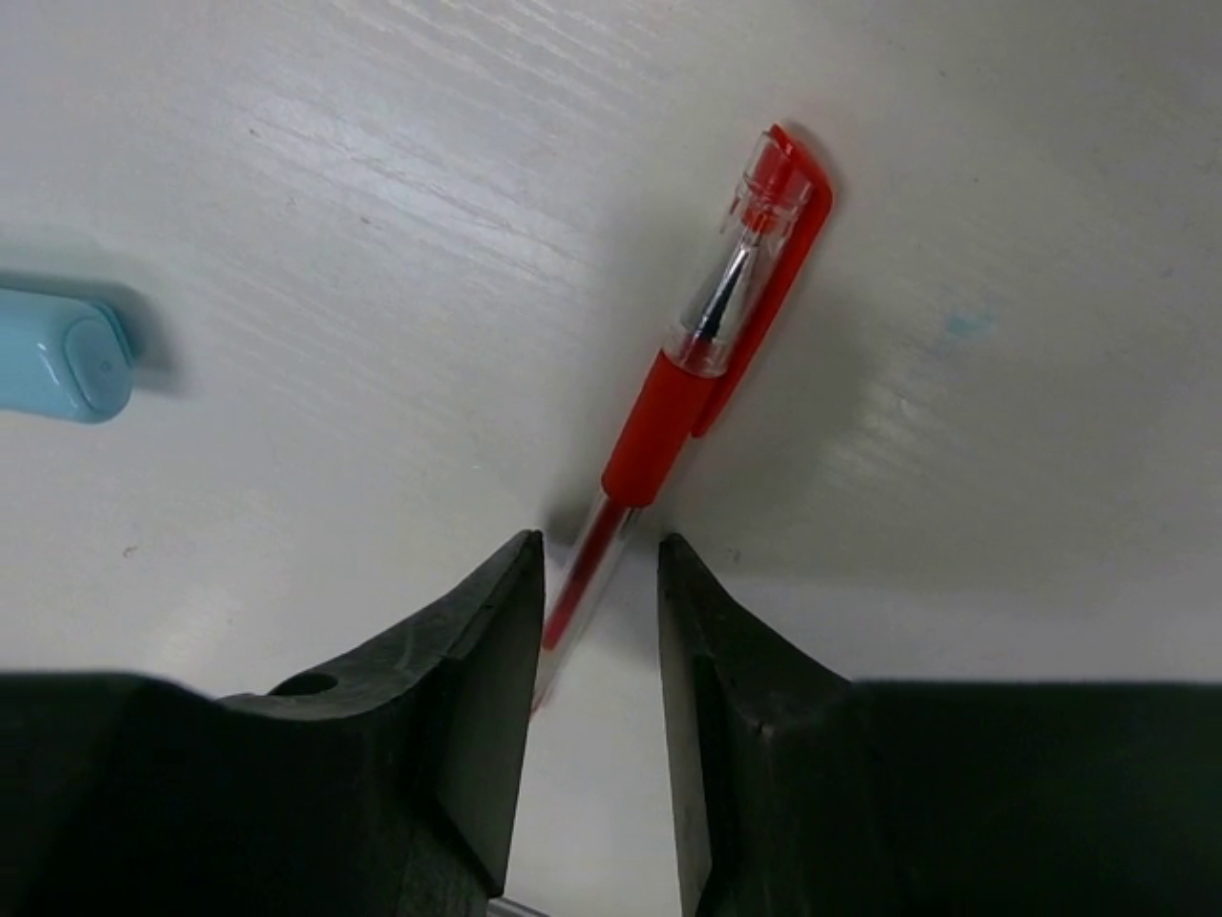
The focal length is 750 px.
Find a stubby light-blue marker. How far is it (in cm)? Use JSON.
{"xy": [65, 354], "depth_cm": 12.7}
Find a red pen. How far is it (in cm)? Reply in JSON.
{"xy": [783, 195], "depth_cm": 10.1}
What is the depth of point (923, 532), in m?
0.131
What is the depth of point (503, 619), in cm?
10.1
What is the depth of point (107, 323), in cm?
13.3
